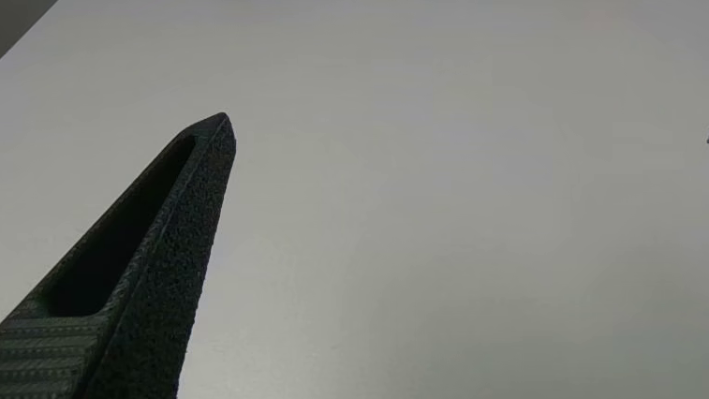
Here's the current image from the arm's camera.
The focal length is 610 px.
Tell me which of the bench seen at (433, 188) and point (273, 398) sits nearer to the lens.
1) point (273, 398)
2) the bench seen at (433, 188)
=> 1
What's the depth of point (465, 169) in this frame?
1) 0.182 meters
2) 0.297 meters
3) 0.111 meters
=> 2
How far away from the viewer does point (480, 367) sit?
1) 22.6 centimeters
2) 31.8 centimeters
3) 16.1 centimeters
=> 1
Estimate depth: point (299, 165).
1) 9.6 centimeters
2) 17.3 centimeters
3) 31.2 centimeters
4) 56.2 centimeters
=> 3
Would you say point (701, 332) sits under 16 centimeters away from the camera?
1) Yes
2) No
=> 2
